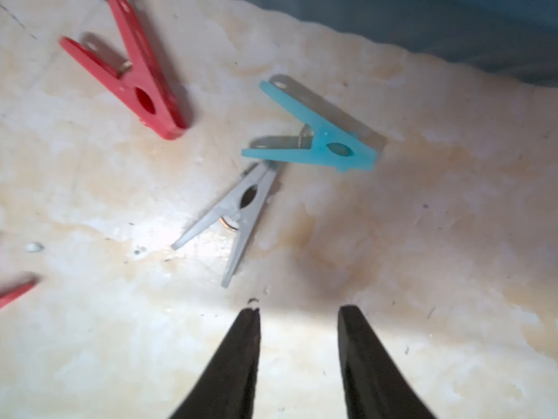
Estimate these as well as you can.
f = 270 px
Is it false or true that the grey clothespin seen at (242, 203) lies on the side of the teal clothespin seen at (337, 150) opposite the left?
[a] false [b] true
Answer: [a] false
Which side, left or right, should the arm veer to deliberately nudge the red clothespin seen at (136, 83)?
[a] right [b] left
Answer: [b] left
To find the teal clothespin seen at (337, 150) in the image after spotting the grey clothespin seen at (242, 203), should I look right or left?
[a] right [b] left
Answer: [a] right
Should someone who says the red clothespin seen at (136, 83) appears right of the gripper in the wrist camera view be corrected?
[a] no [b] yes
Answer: [b] yes
